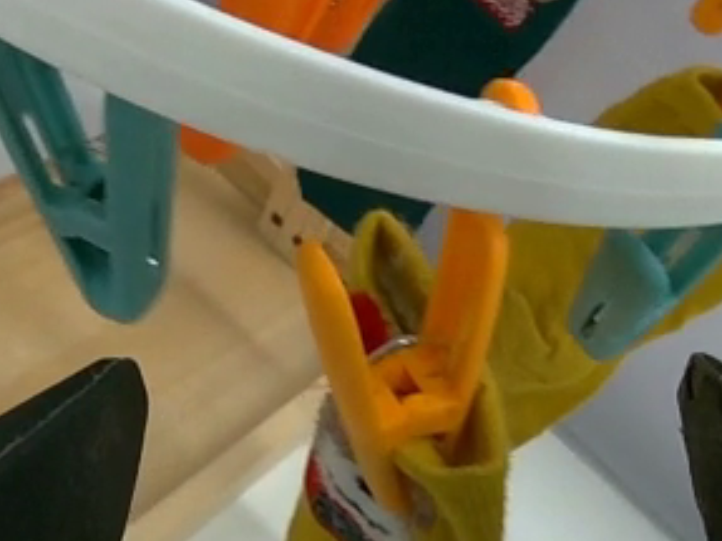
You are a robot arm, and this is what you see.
| the orange clip at x=403, y=371 camera depth (m) | 0.149 |
| the point at x=157, y=351 range from camera (m) | 0.627 |
| range the orange clip at x=403, y=371 to the point at x=574, y=501 (m) | 0.562 |
| the point at x=647, y=418 distance from viewpoint (m) | 0.698 |
| farther from lens, the point at x=205, y=205 or the point at x=464, y=431 | point at x=205, y=205 |
| depth at the point at x=574, y=501 (m) | 0.673 |
| deeper object, the point at x=695, y=207 vs the point at x=582, y=44 | point at x=582, y=44 |
| Euclidean the point at x=647, y=418–the point at x=464, y=431 (m) | 0.587 |
